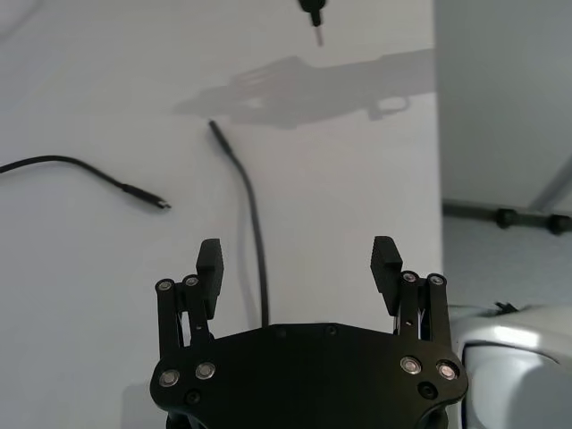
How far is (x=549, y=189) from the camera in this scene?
1041 mm

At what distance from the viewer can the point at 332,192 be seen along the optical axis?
9.98 inches

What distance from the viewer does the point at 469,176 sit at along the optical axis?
3.482 feet

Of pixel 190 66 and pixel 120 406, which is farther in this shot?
pixel 190 66

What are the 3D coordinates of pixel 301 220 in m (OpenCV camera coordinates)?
(0.011, 0.003, 0.242)

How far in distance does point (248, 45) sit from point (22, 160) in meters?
0.24

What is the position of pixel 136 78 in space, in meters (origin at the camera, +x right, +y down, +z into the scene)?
(-0.151, -0.140, 0.355)

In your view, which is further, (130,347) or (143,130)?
(143,130)

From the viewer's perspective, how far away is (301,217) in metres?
0.24

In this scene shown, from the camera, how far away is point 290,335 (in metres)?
0.11

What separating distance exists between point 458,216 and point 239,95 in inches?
43.89

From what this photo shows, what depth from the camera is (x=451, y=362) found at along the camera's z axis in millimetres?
104

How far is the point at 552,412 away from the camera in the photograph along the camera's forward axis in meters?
0.58

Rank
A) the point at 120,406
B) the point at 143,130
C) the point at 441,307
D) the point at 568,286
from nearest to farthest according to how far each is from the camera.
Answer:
the point at 441,307 < the point at 120,406 < the point at 143,130 < the point at 568,286

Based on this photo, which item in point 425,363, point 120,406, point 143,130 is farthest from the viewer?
point 143,130

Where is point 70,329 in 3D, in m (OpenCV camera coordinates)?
(-0.127, 0.067, 0.206)

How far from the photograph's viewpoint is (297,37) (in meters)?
0.37

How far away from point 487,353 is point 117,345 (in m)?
0.68

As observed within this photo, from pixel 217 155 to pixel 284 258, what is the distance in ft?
0.35

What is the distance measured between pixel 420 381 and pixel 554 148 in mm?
1076

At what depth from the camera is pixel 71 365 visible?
0.19m

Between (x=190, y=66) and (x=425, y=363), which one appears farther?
(x=190, y=66)

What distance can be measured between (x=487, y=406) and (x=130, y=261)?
2.235 feet
